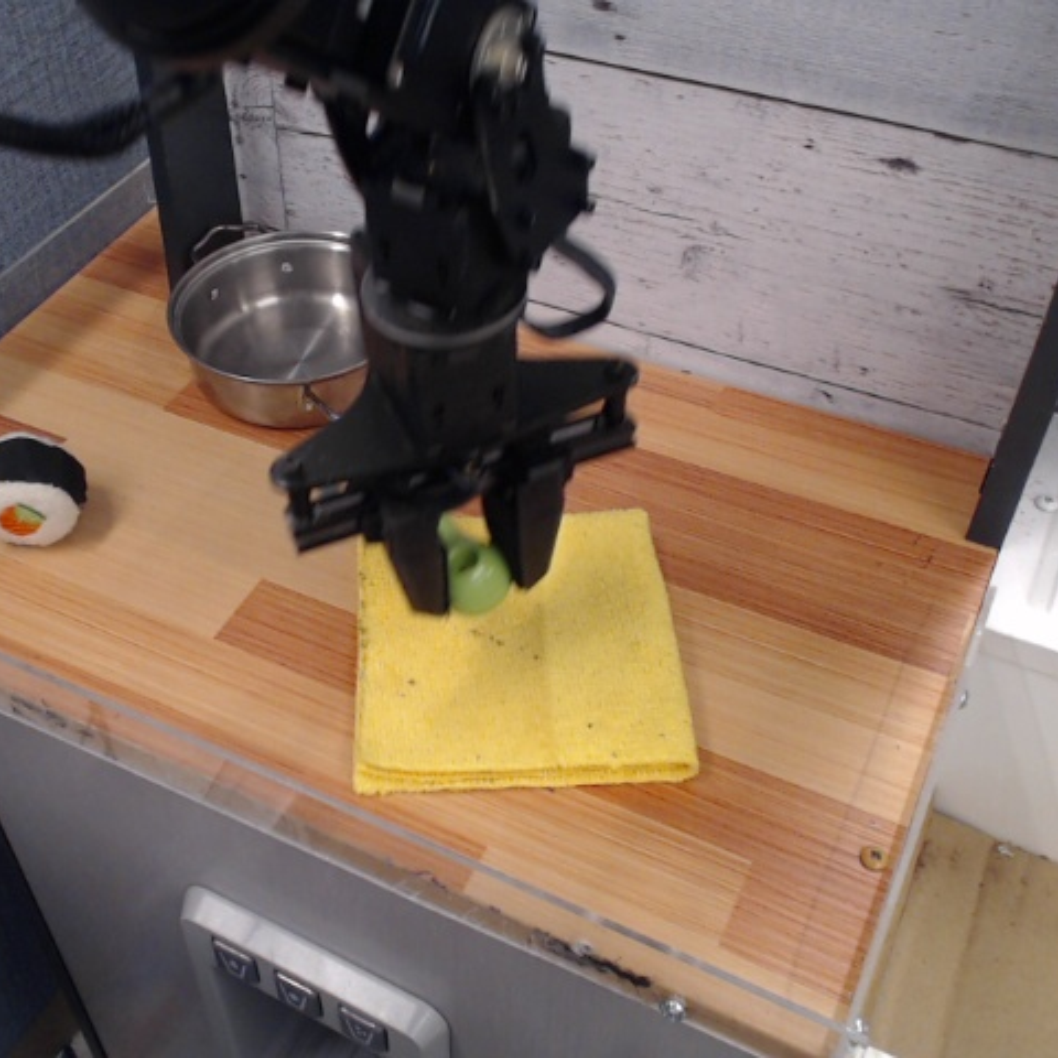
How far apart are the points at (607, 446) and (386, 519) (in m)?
0.069
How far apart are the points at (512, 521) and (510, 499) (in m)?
0.008
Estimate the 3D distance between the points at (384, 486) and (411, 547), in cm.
1.9
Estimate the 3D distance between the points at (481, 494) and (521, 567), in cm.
3.2
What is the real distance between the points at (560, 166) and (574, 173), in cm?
0.8
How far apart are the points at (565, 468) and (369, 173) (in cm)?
10.5
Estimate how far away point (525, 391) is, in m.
0.361
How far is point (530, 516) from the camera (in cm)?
37.2
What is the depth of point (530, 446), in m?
0.365
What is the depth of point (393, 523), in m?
0.355
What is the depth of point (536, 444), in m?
0.366
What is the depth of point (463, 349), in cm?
31.2
